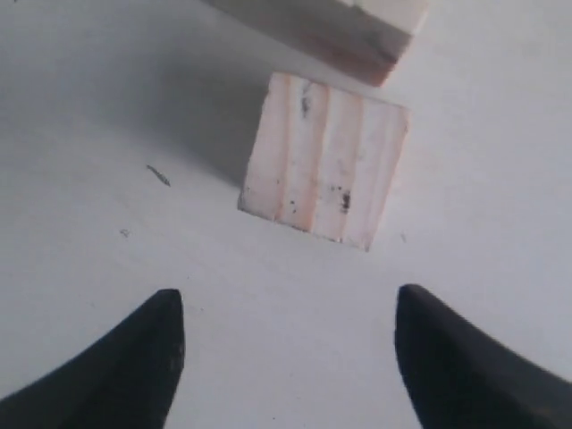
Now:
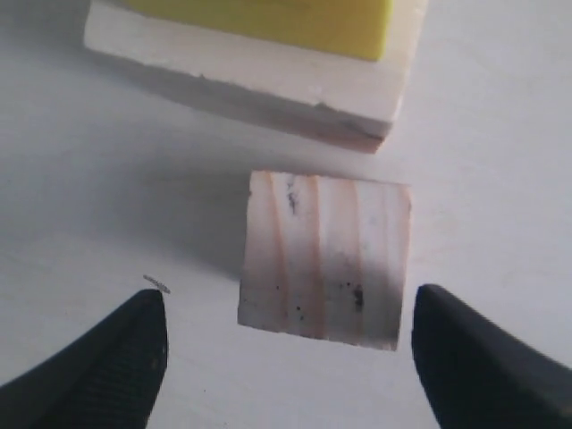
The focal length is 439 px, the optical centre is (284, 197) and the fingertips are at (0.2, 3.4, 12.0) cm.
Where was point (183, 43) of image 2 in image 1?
out of view
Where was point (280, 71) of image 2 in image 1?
out of view
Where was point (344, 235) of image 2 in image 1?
[344, 145]
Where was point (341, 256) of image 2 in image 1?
[338, 163]
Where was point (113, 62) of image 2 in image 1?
out of view
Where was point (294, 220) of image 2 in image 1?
[303, 123]
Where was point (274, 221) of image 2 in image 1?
[286, 120]
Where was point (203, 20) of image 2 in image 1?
out of view
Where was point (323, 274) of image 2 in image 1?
[319, 176]
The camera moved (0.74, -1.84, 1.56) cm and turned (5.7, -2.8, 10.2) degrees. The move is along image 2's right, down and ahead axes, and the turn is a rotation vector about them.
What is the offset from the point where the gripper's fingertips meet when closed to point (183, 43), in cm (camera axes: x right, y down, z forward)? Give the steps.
In image 1: out of view, so can't triangulate
Estimated depth ≈ 10.8 cm
Right of the camera = (x − centre x) × depth / focal length = (183 − 284) × 10.8 / 439 = -2.5 cm
Down from the camera = (y − centre y) × depth / focal length = (43 − 197) × 10.8 / 439 = -3.8 cm
Offset = (right, down, depth) − fingertips = (-2.5, -3.8, 10.8) − (0.2, 3.4, 12.0) = (-2.7, -7.2, -1.2) cm
Between the fingers? no
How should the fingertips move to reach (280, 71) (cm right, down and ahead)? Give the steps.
In image 1: out of view, so can't triangulate
Estimated depth ≈ 10.4 cm
Right of the camera = (x − centre x) × depth / focal length = (280 − 284) × 10.4 / 439 = -0.1 cm
Down from the camera = (y − centre y) × depth / focal length = (71 − 197) × 10.4 / 439 = -3.0 cm
Offset = (right, down, depth) − fingertips = (-0.1, -3.0, 10.4) − (0.2, 3.4, 12.0) = (-0.3, -6.4, -1.6) cm
Between the fingers? no
